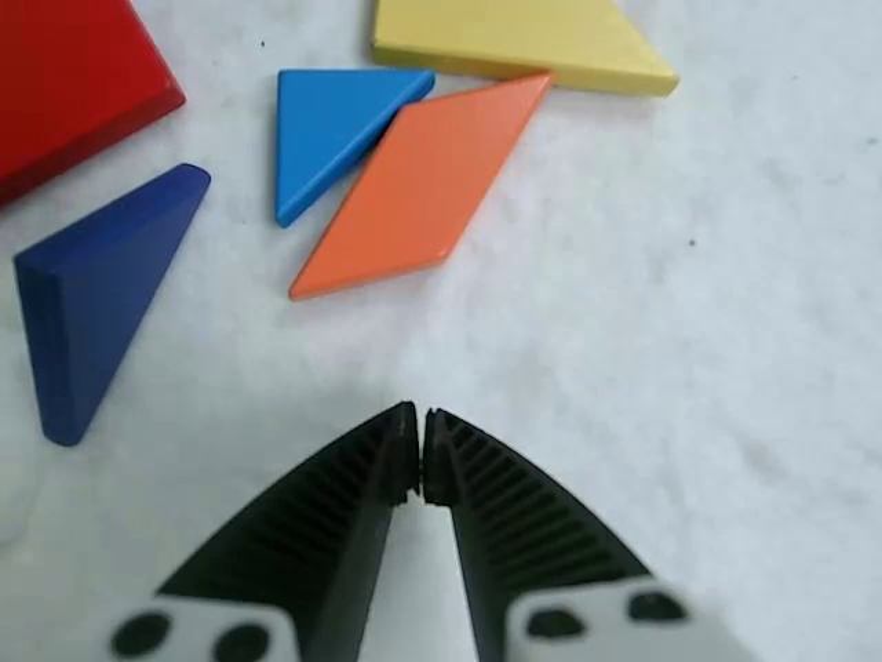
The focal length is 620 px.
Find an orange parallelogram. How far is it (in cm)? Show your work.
Position in the image: (421, 186)
Endpoints: (371, 157), (471, 218)
Size in the image = sqrt((471 - 371)^2 + (218 - 157)^2) = 117 px
Real size ≈ 2.5 cm
Depth = focal length * real size / size in the image = 620 * 2.5 / 117 = 13.2 cm
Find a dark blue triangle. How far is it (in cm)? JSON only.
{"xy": [97, 297], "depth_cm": 11.7}
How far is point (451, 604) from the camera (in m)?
0.133
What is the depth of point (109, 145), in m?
0.140
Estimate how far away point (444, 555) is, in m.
0.134
